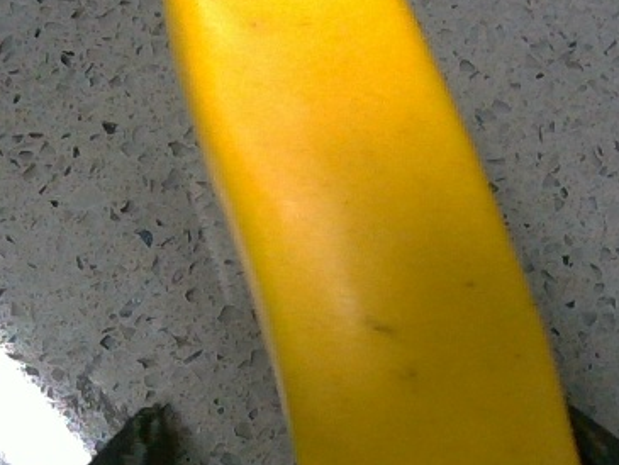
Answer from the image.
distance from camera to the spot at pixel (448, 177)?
about 0.083 m
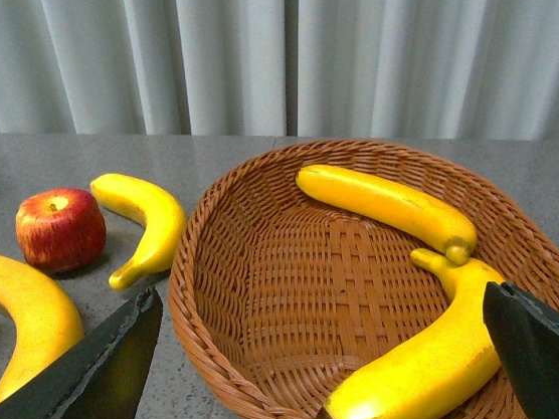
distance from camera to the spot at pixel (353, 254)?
about 0.347 m
